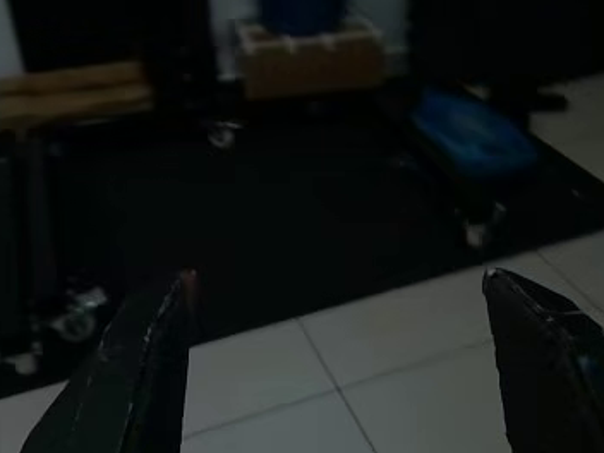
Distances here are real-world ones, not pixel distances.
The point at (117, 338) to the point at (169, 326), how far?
Straight line: 0.007 m.
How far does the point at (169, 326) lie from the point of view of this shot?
It's about 0.090 m away.
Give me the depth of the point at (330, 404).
Close to 1.069 m.
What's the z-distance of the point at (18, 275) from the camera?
1.072 m from the camera.
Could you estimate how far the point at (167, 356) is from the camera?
It's roughly 0.088 m from the lens.
